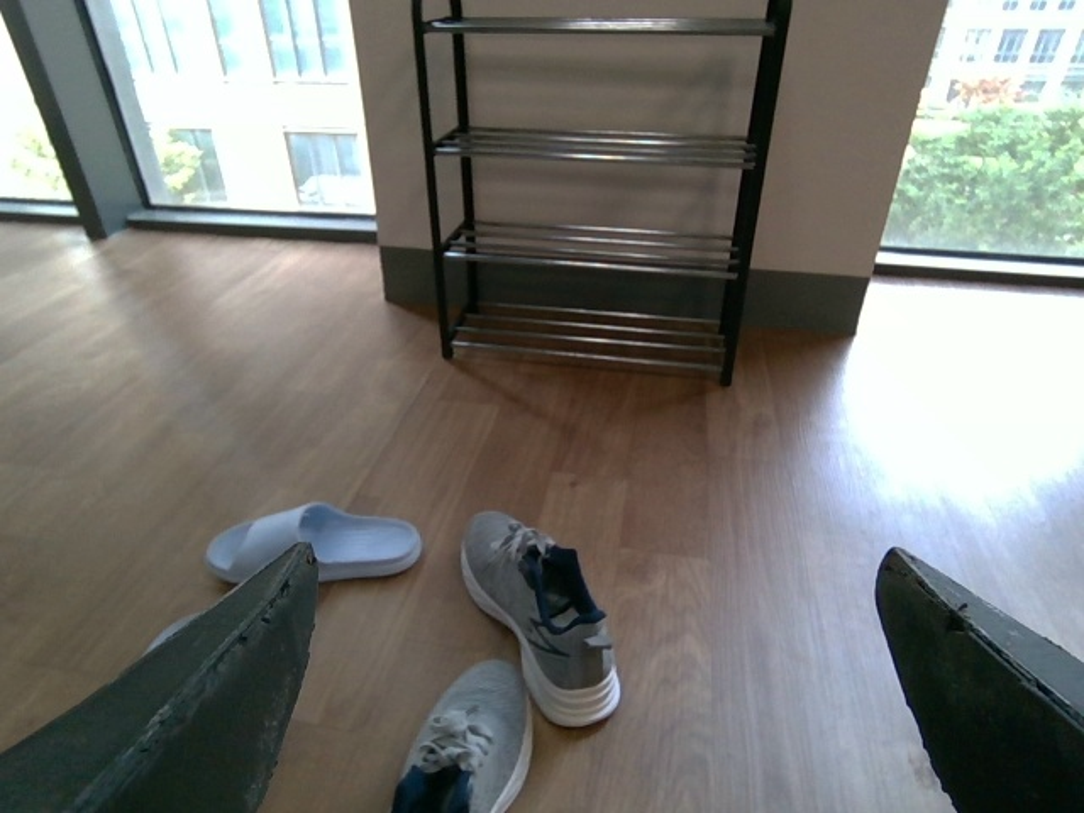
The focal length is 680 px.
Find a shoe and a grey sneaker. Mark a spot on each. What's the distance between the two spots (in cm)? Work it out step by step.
Shoe: pixel (468, 761), depth ≈ 53.9 cm
Grey sneaker: pixel (525, 580), depth ≈ 61.7 cm
Offset in the image plane ≈ 13.5 cm
Depth offset = 61.7 - 53.9 = 7.8 cm
Straight-line distance = √(offset in the image plane² + depth offset²) = √(13.5² + 7.8²) = 15.6 cm
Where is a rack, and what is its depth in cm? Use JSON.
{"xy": [578, 334], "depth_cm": 130.6}
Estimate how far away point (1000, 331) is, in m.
1.32
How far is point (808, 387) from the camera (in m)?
1.14
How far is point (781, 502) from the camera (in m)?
0.89
